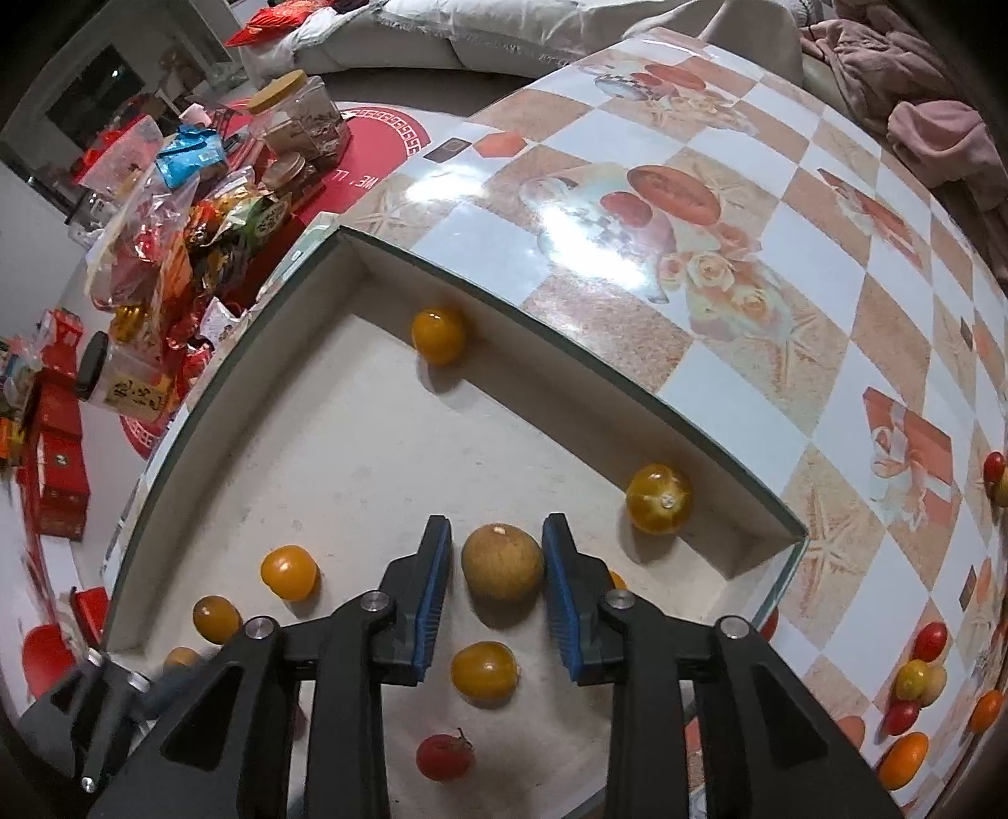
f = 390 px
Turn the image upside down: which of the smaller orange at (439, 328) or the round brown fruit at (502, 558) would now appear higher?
the round brown fruit

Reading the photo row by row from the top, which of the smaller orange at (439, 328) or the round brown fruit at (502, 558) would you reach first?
the smaller orange

